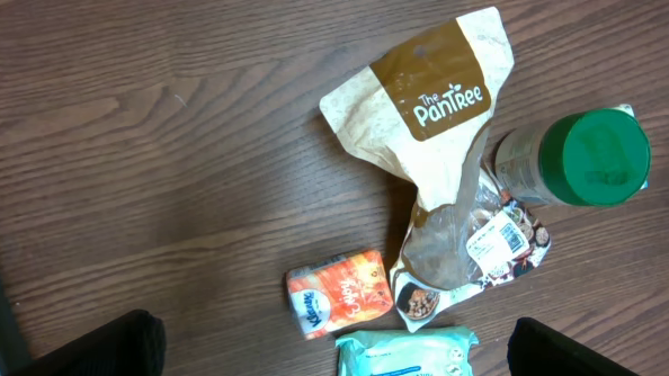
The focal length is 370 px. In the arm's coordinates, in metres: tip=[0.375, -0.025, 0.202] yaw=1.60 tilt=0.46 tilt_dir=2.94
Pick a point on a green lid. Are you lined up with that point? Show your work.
Green lid: pixel (596, 144)
Spot straight below the gripper: (302, 240)
Gap right in the picture: about 0.190 m
Gap up in the picture: about 0.073 m
Picture right, in the arm's axes = (cos(yaw), sin(yaw)) = (cos(1.60), sin(1.60)) = (-0.029, 1.000)
Picture up, in the arm's axes = (-sin(yaw), cos(yaw)) = (-1.000, -0.029)
Move = gap right * picture right + gap up * picture up = 0.190 * (-0.029, 1.000) + 0.073 * (-1.000, -0.029) = (-0.079, 0.188) m
New position = tip + move = (0.375, -0.025) + (-0.079, 0.188) = (0.296, 0.163) m
Distance to move = sqrt((-0.079)^2 + 0.188^2) = 0.204 m
Lined up (within 0.02 m)? 0.204 >= 0.02, so no
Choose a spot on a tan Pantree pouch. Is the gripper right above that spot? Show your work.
Tan Pantree pouch: pixel (408, 113)
Spot straight below the gripper: (302, 240)
Gap right in the picture: about 0.064 m
Gap up in the picture: about 0.091 m
Picture right, in the arm's axes = (cos(yaw), sin(yaw)) = (cos(1.60), sin(1.60)) = (-0.029, 1.000)
Picture up, in the arm's axes = (-sin(yaw), cos(yaw)) = (-1.000, -0.029)
Move = gap right * picture right + gap up * picture up = 0.064 * (-0.029, 1.000) + 0.091 * (-1.000, -0.029) = (-0.093, 0.061) m
New position = tip + move = (0.375, -0.025) + (-0.093, 0.061) = (0.282, 0.036) m
Distance to move = sqrt((-0.093)^2 + 0.061^2) = 0.111 m
Lined up (within 0.02 m)? 0.111 >= 0.02, so no
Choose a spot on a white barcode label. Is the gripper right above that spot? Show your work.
White barcode label: pixel (498, 242)
Spot straight below the gripper: (302, 240)
Gap right in the picture: about 0.156 m
Gap up in the picture: about 0.001 m
Picture right, in the arm's axes = (cos(yaw), sin(yaw)) = (cos(1.60), sin(1.60)) = (-0.029, 1.000)
Picture up, in the arm's axes = (-sin(yaw), cos(yaw)) = (-1.000, -0.029)
Move = gap right * picture right + gap up * picture up = 0.156 * (-0.029, 1.000) + 0.001 * (-1.000, -0.029) = (-0.006, 0.156) m
New position = tip + move = (0.375, -0.025) + (-0.006, 0.156) = (0.369, 0.131) m
Distance to move = sqrt((-0.006)^2 + 0.156^2) = 0.156 m
Lined up (within 0.02 m)? 0.156 >= 0.02, so no
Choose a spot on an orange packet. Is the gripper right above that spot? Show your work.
Orange packet: pixel (338, 291)
Spot straight below the gripper: (302, 240)
Gap right in the picture: about 0.027 m
Gap up in the picture: about -0.036 m
Picture right, in the arm's axes = (cos(yaw), sin(yaw)) = (cos(1.60), sin(1.60)) = (-0.029, 1.000)
Picture up, in the arm's axes = (-sin(yaw), cos(yaw)) = (-1.000, -0.029)
Move = gap right * picture right + gap up * picture up = 0.027 * (-0.029, 1.000) + (-0.036) * (-1.000, -0.029) = (0.035, 0.028) m
New position = tip + move = (0.375, -0.025) + (0.035, 0.028) = (0.410, 0.003) m
Distance to move = sqrt(0.035^2 + 0.028^2) = 0.045 m
Lined up (within 0.02 m)? 0.045 >= 0.02, so no
